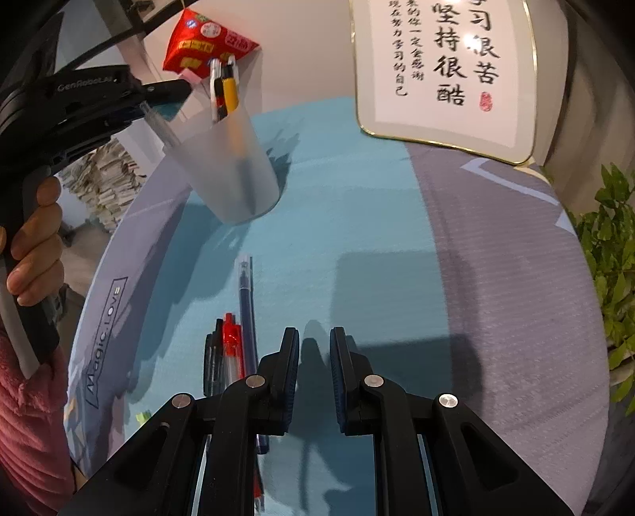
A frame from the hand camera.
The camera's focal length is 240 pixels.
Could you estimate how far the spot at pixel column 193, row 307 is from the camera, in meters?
0.181

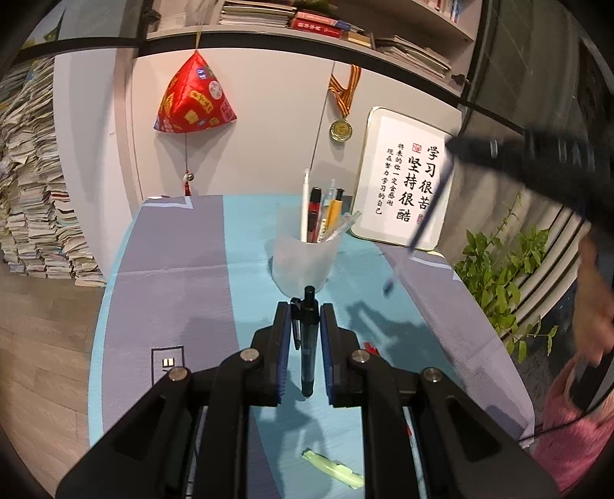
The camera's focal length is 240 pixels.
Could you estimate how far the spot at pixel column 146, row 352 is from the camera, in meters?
0.191

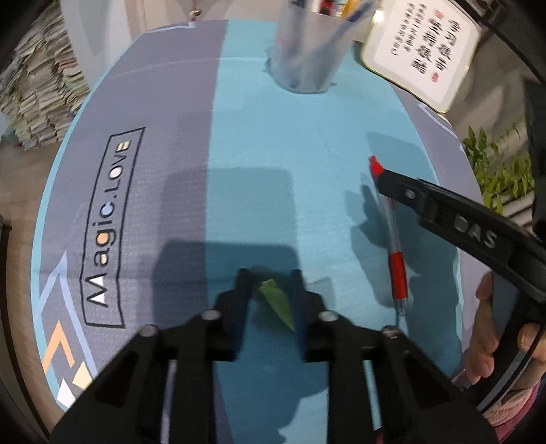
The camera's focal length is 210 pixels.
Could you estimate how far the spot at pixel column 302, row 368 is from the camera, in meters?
0.112

